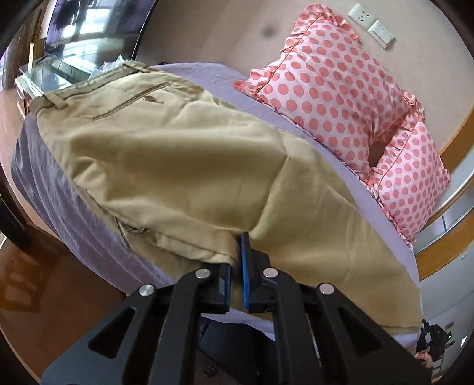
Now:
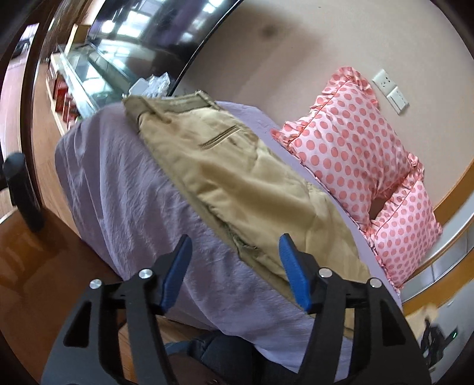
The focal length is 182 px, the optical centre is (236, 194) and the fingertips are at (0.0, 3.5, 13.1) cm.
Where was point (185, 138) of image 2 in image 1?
[77, 117]
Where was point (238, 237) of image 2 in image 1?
[122, 222]
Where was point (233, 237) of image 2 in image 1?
[119, 222]
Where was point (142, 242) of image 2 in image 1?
[81, 239]
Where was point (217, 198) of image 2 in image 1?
[90, 176]
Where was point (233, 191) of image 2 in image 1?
[116, 159]
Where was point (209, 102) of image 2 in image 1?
[136, 67]
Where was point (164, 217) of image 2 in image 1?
[75, 210]
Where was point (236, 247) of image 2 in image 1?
[123, 234]
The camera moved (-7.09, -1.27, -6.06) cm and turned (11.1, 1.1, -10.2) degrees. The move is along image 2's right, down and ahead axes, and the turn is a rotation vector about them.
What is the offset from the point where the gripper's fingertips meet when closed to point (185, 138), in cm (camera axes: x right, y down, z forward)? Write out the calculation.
Same point in image 1: (77, 117)
Lens distortion: too large to triangulate
Depth by eye ≈ 17.0 cm
Right of the camera ≈ -5.1 cm
Down from the camera ≈ -5.5 cm
Offset = (right, down, depth) - fingertips = (-5.1, -5.5, 17.0) - (0.0, 3.5, 13.1) = (-5.1, -9.0, 3.9) cm
Between the fingers? no
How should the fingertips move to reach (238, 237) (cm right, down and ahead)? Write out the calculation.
Same point in image 1: (122, 222)
Lens distortion: too large to triangulate
Depth by eye ≈ 13.8 cm
Right of the camera = (x - centre x) × depth / focal length = (238 - 236) × 13.8 / 182 = 0.2 cm
Down from the camera = (y - centre y) × depth / focal length = (237 - 194) × 13.8 / 182 = 3.3 cm
Offset = (right, down, depth) - fingertips = (0.2, 3.3, 13.8) - (0.0, 3.5, 13.1) = (0.2, -0.2, 0.7) cm
Between the fingers? maybe
